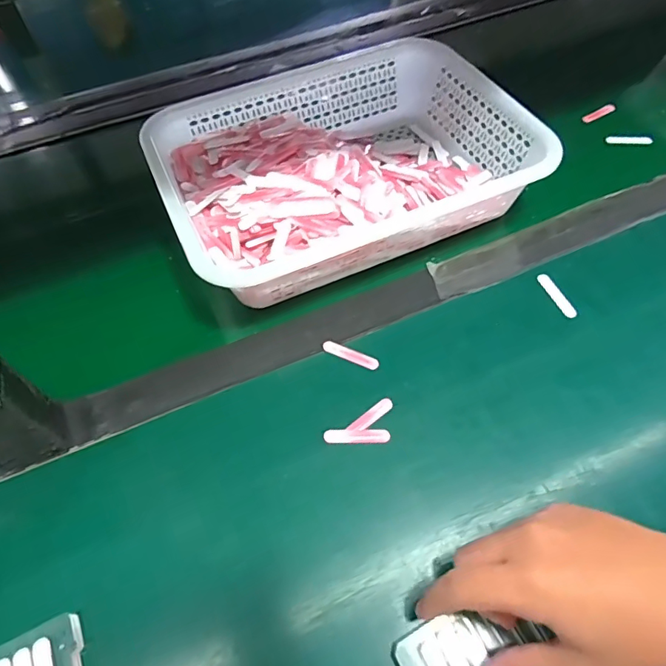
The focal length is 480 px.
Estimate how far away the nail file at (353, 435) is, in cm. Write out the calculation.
Edges: (323, 437), (390, 436)
Physical size ≈ 5.3 cm
Size in the image = √((390 − 323)² + (437 − 436)²) = 67 px
Distance = focal length × physical size ÷ size in the image = 480 × 5.3 ÷ 67 = 38.0 cm
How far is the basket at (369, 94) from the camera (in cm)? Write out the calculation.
Edges: (187, 262), (546, 125)
Physical size ≈ 40.2 cm
Size in the image = √((546 − 187)² + (262 − 125)²) = 384 px
Distance = focal length × physical size ÷ size in the image = 480 × 40.2 ÷ 384 = 50.2 cm
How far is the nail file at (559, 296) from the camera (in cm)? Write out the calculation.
Edges: (539, 274), (574, 318)
Physical size ≈ 5.2 cm
Size in the image = √((574 − 539)² + (318 − 274)²) = 56 px
Distance = focal length × physical size ÷ size in the image = 480 × 5.2 ÷ 56 = 44.6 cm
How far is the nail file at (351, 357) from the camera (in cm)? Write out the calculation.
Edges: (322, 344), (379, 366)
Physical size ≈ 5.3 cm
Size in the image = √((379 − 322)² + (366 − 344)²) = 61 px
Distance = focal length × physical size ÷ size in the image = 480 × 5.3 ÷ 61 = 41.7 cm
